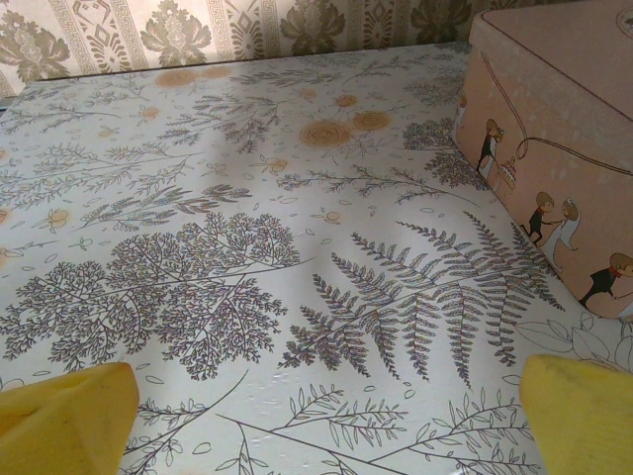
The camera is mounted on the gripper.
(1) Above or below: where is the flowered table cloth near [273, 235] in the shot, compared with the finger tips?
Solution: above
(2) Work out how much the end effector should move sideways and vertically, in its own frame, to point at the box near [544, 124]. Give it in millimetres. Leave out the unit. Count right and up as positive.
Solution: 112, 39
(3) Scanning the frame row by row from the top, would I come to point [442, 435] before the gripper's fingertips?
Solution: no
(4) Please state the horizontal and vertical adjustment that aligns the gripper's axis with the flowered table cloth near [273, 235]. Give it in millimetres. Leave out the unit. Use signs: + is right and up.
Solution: -30, -27
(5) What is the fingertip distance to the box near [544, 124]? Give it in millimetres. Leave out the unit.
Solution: 177
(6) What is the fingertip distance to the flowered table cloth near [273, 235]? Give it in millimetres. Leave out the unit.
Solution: 144
